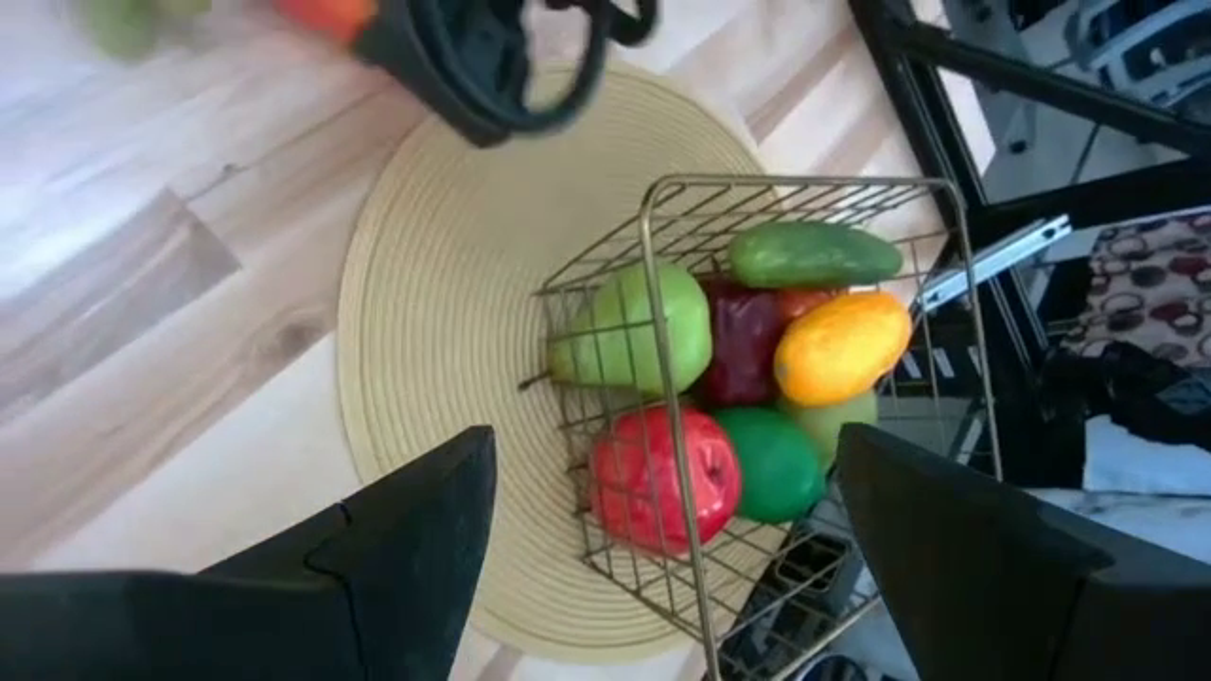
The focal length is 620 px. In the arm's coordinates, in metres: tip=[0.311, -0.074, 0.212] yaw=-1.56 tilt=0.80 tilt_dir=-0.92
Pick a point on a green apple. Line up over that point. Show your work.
Green apple: at (591, 356)
Going straight down, the gripper lands at: (331, 426)
Error right in the image: about 0.118 m
Error up in the image: about 0.035 m
Image right, in the arm's axes = (cos(yaw), sin(yaw)) = (cos(-1.56), sin(-1.56)) = (0.011, -1.000)
Image up, in the arm's axes = (-sin(yaw), cos(yaw)) = (1.000, 0.011)
Move = error right * image right + error up * image up = 0.118 * (0.011, -1.000) + 0.035 * (1.000, 0.011) = (0.036, -0.118) m
Target = tip + move = (0.311, -0.074) + (0.036, -0.118) = (0.347, -0.192) m
Distance to move = sqrt(0.036^2 + (-0.118)^2) = 0.123 m
Lined up before the move (within 0.02 m)? 0.123 >= 0.02, so no
